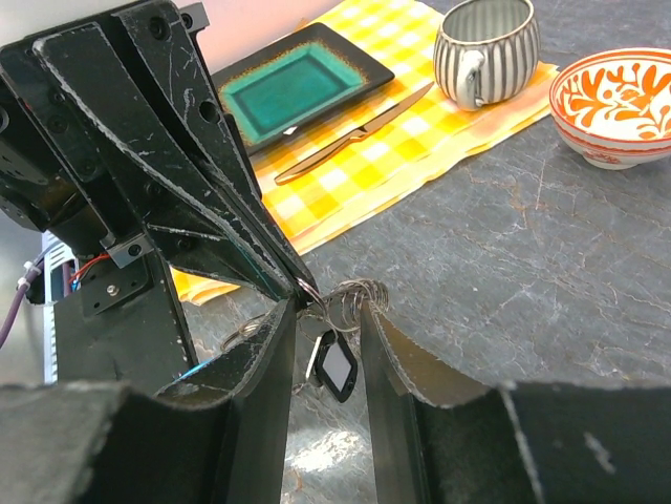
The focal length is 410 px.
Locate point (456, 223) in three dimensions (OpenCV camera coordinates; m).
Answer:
(0.105, -0.026, 0.351)

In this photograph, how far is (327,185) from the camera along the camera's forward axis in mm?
413

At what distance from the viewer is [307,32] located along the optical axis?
0.583 m

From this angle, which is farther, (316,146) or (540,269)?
(316,146)

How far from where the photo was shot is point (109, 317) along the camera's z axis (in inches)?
15.22

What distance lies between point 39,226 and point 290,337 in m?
0.350

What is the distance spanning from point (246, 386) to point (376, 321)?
53 millimetres

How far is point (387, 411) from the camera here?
0.083 m

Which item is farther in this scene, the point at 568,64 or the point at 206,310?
the point at 568,64

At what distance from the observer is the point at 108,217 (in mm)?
185

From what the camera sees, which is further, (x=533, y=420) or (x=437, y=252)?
(x=437, y=252)

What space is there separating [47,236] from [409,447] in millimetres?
560

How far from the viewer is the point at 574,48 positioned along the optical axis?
447 mm

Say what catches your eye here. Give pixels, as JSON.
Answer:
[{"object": "black-headed key", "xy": [337, 364]}]

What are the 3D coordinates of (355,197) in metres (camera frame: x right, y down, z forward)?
(0.021, -0.053, 0.393)

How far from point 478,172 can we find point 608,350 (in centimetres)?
18.4

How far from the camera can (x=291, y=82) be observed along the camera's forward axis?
53.4cm

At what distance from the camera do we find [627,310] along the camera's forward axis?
0.274 meters
